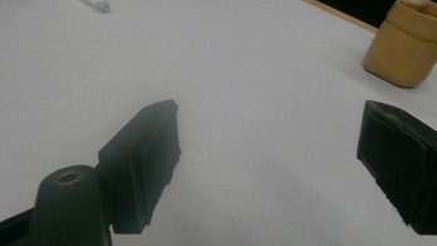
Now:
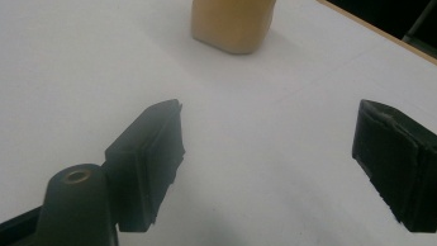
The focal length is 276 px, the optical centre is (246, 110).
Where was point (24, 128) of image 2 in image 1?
[67, 154]
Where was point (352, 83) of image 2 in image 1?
[360, 88]
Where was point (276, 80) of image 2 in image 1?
[287, 91]
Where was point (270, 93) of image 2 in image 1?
[283, 104]
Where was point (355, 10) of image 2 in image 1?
[357, 9]
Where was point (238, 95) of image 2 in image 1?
[253, 109]
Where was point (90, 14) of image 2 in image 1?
[110, 41]
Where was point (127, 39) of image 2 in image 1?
[146, 63]
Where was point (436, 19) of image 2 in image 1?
out of view
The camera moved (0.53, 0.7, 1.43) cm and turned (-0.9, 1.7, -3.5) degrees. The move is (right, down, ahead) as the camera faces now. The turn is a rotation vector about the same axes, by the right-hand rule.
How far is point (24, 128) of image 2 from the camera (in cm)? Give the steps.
Same point in image 1: (67, 154)
Lens distortion: small
Without the rotation = (67, 154) rotated by (0.9, -1.7, 3.5) degrees = (53, 139)
Parallax in x = 53 − 24 = 29 px
Pixels from centre = 53 − 246 = -193 px
Depth = (focal length × move right − pixels from centre × move ahead) ÷ parallax = (276 × 0.53 − (-193) × 1.43) ÷ 29 = (146.28 − (-275.99)) ÷ 29 = 422.27 ÷ 29 = 14.6 cm
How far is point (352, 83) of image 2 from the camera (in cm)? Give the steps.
Same point in image 1: (360, 88)
Lens distortion: small
Without the rotation = (360, 88) rotated by (0.9, -1.7, 3.5) degrees = (352, 91)
Parallax in y = 91 − 83 = 8 px, too small to triangulate
Depth by eye ≈ 27.0 cm
